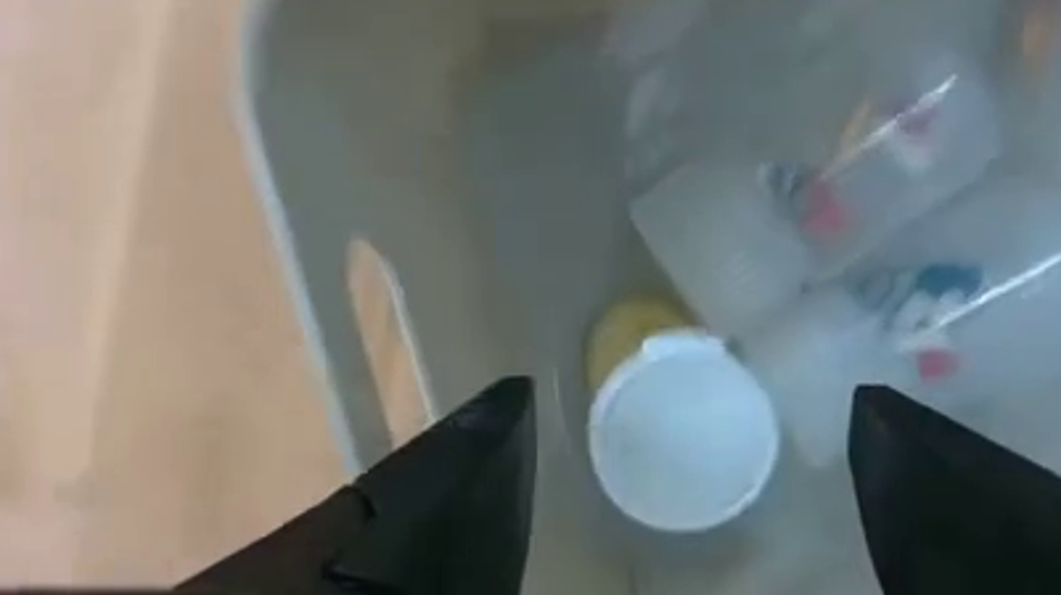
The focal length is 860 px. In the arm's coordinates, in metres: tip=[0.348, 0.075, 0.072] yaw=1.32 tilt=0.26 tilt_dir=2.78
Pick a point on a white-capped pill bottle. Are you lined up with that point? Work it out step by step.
White-capped pill bottle: pixel (683, 432)
Going straight down, the gripper lands at: (701, 415)
Gap right in the image ≈ -0.003 m
Gap up in the image ≈ -0.002 m
Image right, in the arm's axes = (cos(yaw), sin(yaw)) = (cos(1.32), sin(1.32)) = (0.248, 0.969)
Image up, in the arm's axes = (-sin(yaw), cos(yaw)) = (-0.969, 0.248)
Move = gap right · image right + gap up · image up = -0.003 · (0.248, 0.969) + (-0.002) · (-0.969, 0.248) = (0.001, -0.003) m
Target = tip + move = (0.348, 0.075) + (0.001, -0.003) = (0.349, 0.072) m
Distance to move = √(0.001² + (-0.003)²) = 0.003 m
Lined up (within 0.02 m)? 0.003 < 0.02, so yes
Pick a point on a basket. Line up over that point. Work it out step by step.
Basket: pixel (305, 194)
Going straight down, the gripper lands at: (701, 415)
Gap right in the image ≈ -0.048 m
Gap up in the image ≈ 0.030 m
Image right, in the arm's axes = (cos(yaw), sin(yaw)) = (cos(1.32), sin(1.32)) = (0.248, 0.969)
Image up, in the arm's axes = (-sin(yaw), cos(yaw)) = (-0.969, 0.248)
Move = gap right · image right + gap up · image up = -0.048 · (0.248, 0.969) + 0.030 · (-0.969, 0.248) = (-0.041, -0.039) m
Target = tip + move = (0.348, 0.075) + (-0.041, -0.039) = (0.307, 0.036) m
Distance to move = √((-0.041)² + (-0.039)²) = 0.057 m
Lined up already (within 0.02 m)? 0.057 ≥ 0.02, so no
